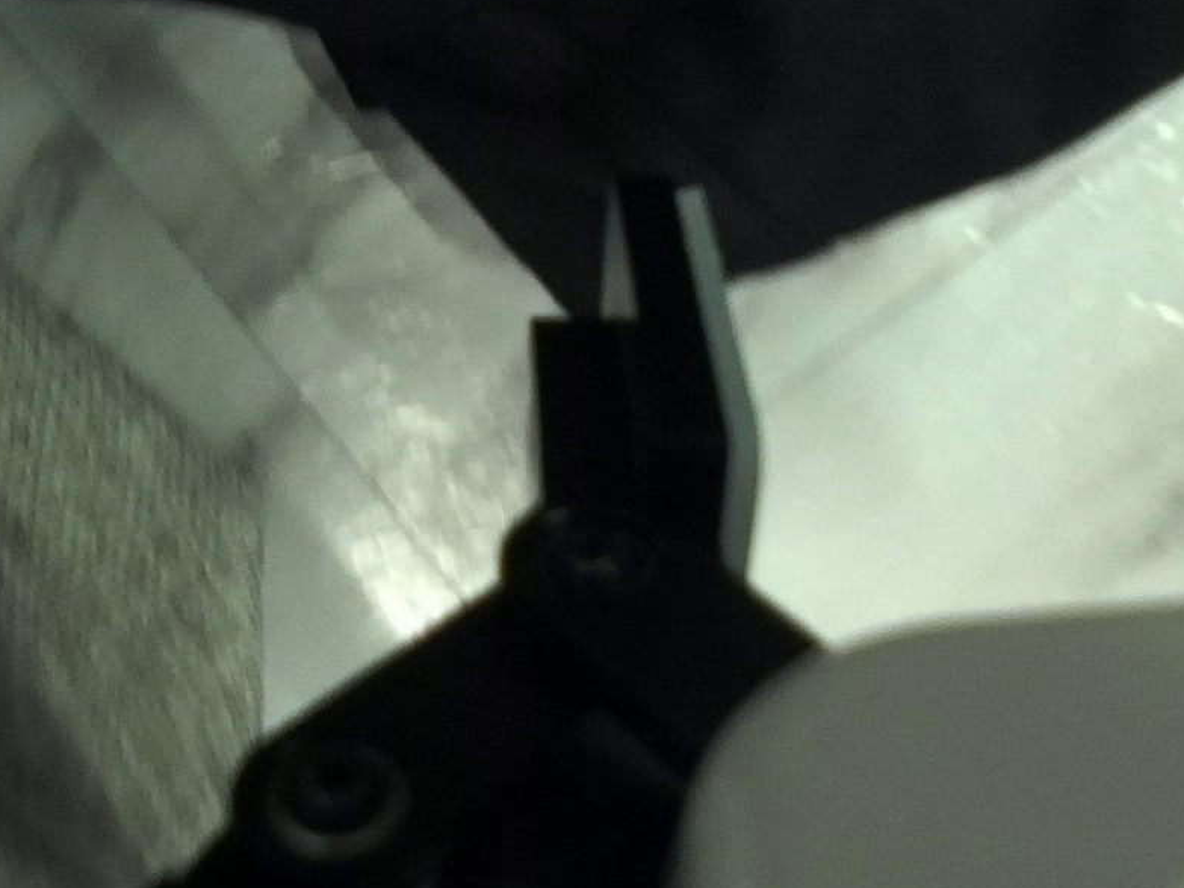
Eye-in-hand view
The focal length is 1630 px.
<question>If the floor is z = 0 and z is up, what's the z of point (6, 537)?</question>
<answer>3.0 centimeters</answer>
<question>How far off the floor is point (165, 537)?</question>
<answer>1.8 centimeters</answer>
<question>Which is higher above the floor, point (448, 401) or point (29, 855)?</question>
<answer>point (29, 855)</answer>
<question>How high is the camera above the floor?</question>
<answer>23.1 centimeters</answer>
